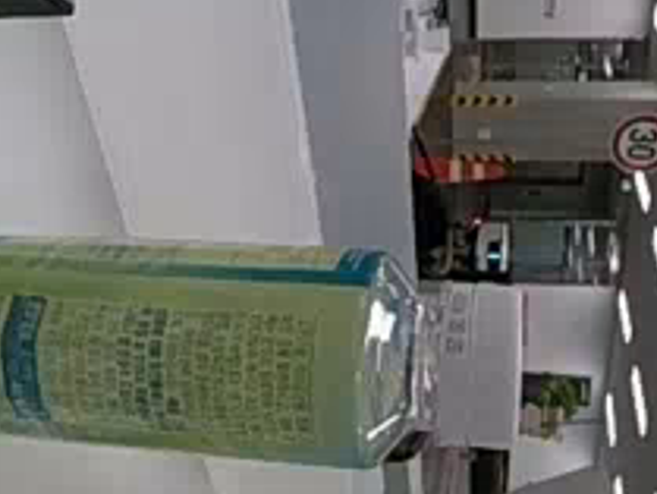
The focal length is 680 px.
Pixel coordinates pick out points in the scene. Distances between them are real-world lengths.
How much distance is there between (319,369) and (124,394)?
0.049 meters

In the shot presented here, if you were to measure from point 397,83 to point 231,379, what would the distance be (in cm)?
40.7

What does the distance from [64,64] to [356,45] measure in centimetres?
28.5

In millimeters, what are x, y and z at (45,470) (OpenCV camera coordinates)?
(-109, 87, 274)

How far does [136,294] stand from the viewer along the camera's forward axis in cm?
17.8

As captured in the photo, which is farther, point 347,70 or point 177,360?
point 347,70

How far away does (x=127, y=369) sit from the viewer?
172 mm

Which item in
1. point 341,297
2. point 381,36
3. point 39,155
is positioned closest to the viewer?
point 341,297

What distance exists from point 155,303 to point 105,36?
0.151m

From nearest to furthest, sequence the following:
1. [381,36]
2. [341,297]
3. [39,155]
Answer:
[341,297] < [39,155] < [381,36]

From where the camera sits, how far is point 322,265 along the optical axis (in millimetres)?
179

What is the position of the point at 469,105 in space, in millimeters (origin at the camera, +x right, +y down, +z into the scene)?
(1580, -1570, 7475)

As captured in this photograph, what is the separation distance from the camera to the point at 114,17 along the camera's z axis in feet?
0.910

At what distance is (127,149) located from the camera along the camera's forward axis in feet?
1.006

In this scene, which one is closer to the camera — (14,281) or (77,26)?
(14,281)

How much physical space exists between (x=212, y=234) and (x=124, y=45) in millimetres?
88

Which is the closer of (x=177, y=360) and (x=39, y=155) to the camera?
(x=177, y=360)

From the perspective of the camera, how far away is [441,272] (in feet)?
6.779

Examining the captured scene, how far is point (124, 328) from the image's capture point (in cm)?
17.4

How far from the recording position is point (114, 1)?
27.5 centimetres

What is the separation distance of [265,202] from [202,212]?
0.030 meters

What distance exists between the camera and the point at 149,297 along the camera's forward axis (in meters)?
0.177

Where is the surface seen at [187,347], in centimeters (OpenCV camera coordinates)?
(-3.4, 2.5, 17.1)
